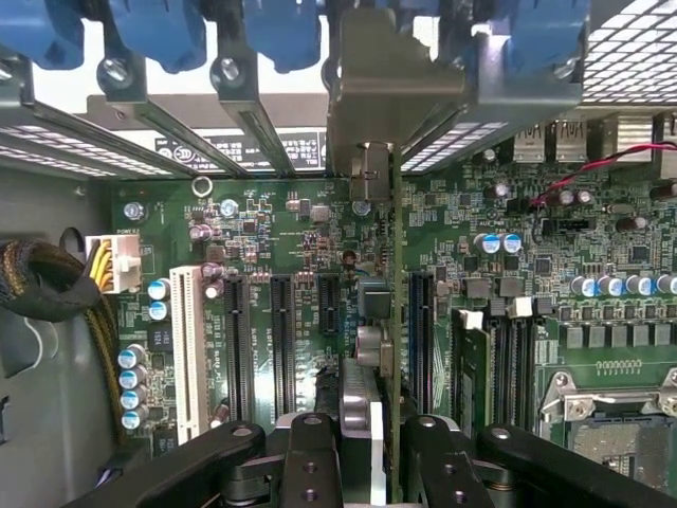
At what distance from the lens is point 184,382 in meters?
0.175

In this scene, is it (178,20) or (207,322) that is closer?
(178,20)

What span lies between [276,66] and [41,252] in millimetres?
114

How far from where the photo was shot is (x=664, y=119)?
0.513 ft

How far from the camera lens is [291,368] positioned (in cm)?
18.7

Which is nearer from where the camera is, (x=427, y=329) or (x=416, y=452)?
(x=416, y=452)

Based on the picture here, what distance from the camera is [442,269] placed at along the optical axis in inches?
7.40

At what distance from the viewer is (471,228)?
18.8cm

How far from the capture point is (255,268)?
7.30 inches

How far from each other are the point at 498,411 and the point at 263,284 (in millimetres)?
122

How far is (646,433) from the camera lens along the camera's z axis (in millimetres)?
194

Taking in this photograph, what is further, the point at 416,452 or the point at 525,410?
the point at 525,410

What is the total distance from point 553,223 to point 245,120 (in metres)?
0.145

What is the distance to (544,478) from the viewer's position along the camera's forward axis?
0.279ft

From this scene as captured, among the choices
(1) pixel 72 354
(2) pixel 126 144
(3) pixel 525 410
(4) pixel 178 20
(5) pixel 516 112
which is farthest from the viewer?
(3) pixel 525 410

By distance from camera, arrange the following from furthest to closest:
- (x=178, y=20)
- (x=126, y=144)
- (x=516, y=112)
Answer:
(x=126, y=144) → (x=516, y=112) → (x=178, y=20)

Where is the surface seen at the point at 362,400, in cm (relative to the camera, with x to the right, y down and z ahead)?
(0.7, 3.9, 11.4)

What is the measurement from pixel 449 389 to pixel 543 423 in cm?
4.8

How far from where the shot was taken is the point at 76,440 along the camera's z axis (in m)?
0.165

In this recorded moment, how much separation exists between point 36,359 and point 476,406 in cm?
16.5

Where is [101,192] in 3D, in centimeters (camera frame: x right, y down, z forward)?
(-10.3, -2.9, 18.0)

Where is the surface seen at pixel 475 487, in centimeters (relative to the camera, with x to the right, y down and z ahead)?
(2.5, 4.2, 7.6)
